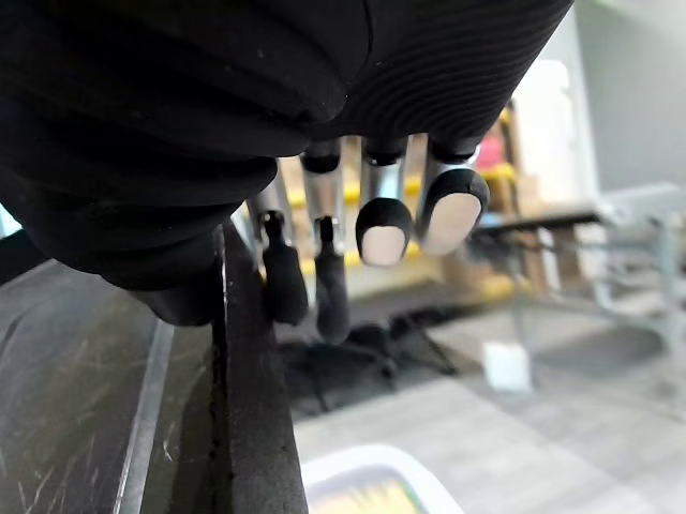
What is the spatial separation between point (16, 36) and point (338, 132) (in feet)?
0.238

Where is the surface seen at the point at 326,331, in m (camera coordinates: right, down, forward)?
(-0.003, 0.025, 0.128)

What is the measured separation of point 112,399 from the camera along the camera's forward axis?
0.482 ft

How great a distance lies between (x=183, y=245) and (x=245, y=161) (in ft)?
0.075

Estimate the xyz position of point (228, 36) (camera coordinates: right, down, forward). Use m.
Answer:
(-0.016, -0.036, 0.049)

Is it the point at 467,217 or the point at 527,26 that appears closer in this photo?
the point at 527,26

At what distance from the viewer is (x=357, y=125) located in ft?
0.315

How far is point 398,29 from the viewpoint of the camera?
0.065 m

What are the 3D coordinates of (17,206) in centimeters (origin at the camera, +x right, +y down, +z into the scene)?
(-6.4, -1.3, 6.4)

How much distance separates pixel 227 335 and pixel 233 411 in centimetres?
1.7

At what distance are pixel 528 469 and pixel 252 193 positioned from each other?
111.5cm

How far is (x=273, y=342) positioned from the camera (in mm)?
92

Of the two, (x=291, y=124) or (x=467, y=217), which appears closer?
(x=291, y=124)

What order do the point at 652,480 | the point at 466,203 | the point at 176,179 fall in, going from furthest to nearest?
1. the point at 652,480
2. the point at 466,203
3. the point at 176,179

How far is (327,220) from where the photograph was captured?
0.129 m

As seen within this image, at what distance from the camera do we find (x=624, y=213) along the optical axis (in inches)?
33.75

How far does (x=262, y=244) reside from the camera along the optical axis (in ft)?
0.340

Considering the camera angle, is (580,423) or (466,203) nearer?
(466,203)

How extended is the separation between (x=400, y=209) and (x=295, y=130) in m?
0.066

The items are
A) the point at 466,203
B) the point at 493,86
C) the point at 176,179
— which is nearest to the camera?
the point at 176,179

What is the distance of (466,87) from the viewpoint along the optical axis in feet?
0.265

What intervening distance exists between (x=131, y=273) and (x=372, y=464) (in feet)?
0.853

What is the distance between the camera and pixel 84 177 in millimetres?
58
